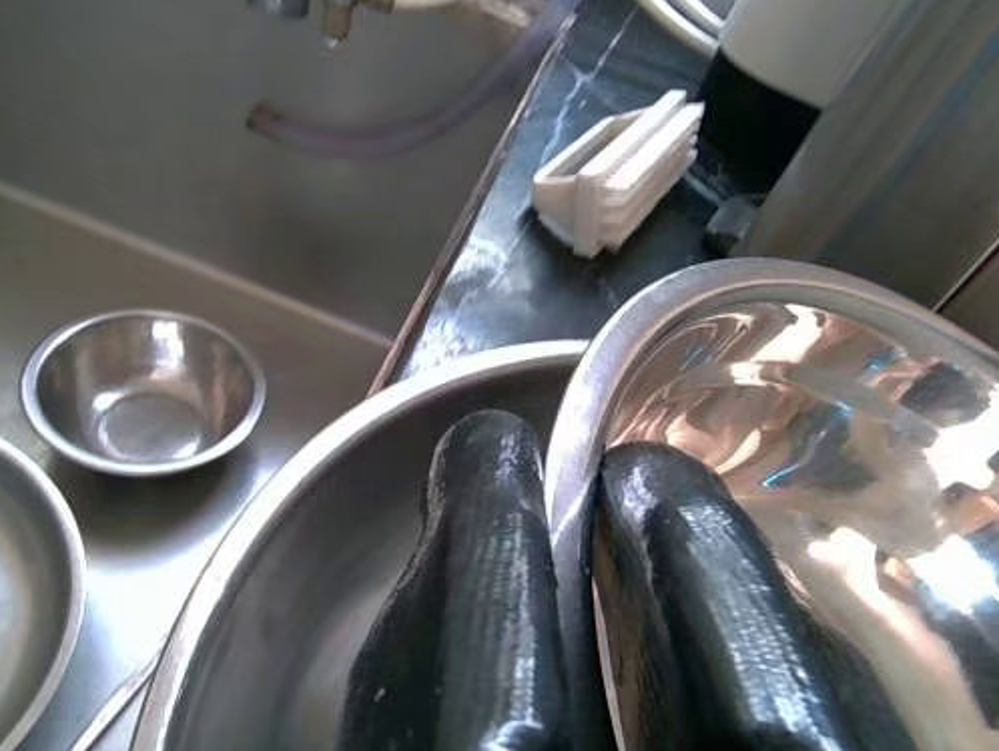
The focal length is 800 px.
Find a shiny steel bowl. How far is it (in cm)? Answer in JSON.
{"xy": [135, 392], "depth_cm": 44.7}
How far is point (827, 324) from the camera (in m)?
0.148
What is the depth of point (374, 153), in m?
0.436
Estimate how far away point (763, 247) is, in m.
0.236
